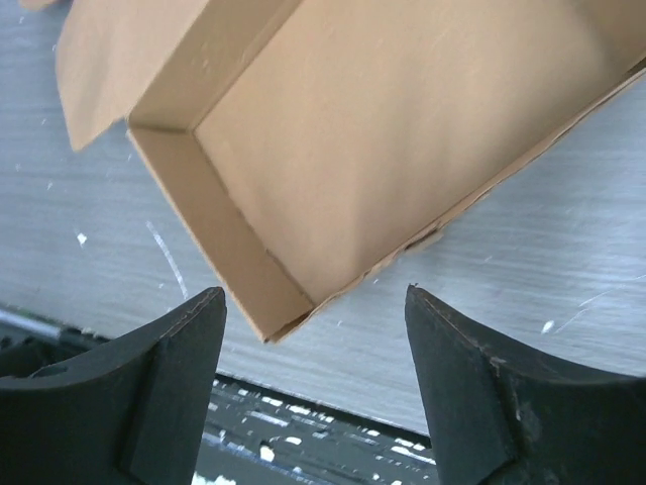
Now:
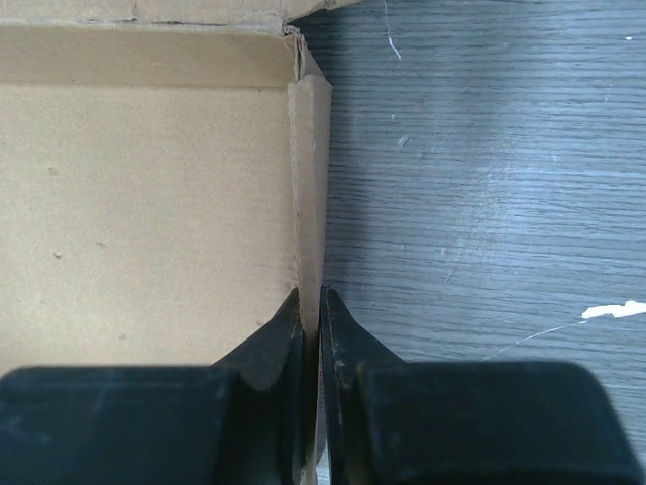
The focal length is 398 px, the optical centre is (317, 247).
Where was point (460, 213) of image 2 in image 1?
[584, 182]
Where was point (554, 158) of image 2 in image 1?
out of view
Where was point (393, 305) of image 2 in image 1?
[532, 248]
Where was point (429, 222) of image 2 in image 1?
[561, 189]
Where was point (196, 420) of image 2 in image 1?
on the gripper
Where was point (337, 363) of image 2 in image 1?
on the gripper
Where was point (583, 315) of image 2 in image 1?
out of view
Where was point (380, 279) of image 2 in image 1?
[523, 229]
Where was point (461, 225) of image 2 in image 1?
[585, 191]
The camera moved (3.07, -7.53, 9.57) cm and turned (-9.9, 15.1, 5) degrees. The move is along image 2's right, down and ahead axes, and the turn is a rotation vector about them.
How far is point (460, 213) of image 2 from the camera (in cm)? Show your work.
In image 1: (584, 182)
Lens distortion: small
Corrected for the turn = (584, 182) rotated by (9.9, -15.1, -5) degrees = (452, 104)
Disparity in y = 104 − 213 = -109 px
Pixels from centre = 104 − 247 = -143 px
Depth = (focal length × move down − pixels from centre × move ahead) / disparity = (398 × (-7.53) − (-143) × 9.57) / (-109) = (-2996.94 − (-1368.51)) / (-109) = -1628.43 / (-109) = 14.9 cm
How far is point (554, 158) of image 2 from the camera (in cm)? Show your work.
In image 1: out of view, so can't triangulate
Depth by eye ≈ 13.7 cm
